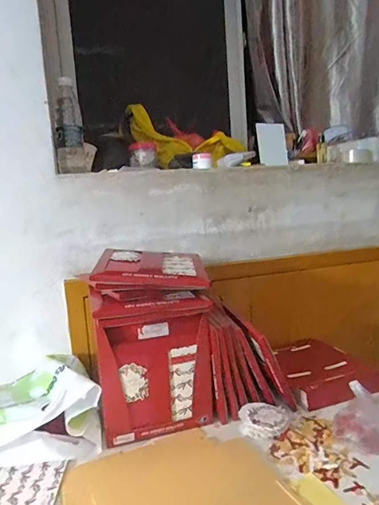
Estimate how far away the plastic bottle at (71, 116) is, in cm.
91.2
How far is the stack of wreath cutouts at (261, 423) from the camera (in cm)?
69.7
